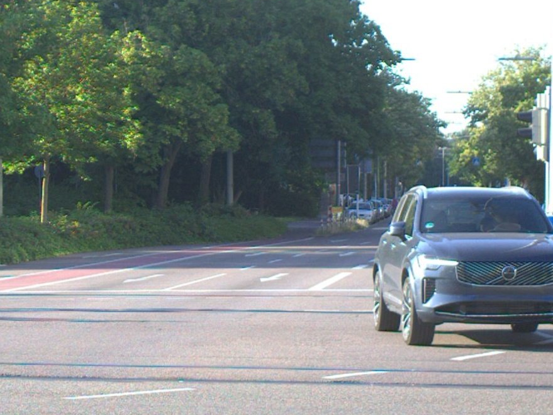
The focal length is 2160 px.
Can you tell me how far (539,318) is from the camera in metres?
23.0

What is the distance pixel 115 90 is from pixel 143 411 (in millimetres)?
59652

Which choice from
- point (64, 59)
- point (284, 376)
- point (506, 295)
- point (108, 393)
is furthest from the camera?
point (64, 59)

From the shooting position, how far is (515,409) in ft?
52.7

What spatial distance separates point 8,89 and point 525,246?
4288 centimetres

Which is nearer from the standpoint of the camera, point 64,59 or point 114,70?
point 64,59

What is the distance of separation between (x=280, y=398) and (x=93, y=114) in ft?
188

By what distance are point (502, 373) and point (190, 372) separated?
115 inches

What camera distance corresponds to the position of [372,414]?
50.2 ft

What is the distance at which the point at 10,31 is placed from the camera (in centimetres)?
6349

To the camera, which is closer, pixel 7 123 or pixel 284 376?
pixel 284 376

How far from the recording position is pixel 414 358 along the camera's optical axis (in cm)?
2123

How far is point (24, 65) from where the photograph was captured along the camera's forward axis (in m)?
64.3

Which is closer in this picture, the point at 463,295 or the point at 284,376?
the point at 284,376

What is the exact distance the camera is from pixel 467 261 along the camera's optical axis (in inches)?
913

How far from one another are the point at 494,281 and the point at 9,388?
289 inches

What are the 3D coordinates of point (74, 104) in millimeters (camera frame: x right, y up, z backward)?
(-6931, 3526, -73737)

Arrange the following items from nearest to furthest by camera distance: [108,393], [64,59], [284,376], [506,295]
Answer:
[108,393] < [284,376] < [506,295] < [64,59]

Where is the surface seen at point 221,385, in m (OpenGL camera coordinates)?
(-0.46, -1.48, -18.04)

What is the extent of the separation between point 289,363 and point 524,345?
3888 mm

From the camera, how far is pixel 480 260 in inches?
905

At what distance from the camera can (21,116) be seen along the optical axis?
64422mm

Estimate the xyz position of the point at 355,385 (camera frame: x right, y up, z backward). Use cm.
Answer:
(67, -150, -1845)
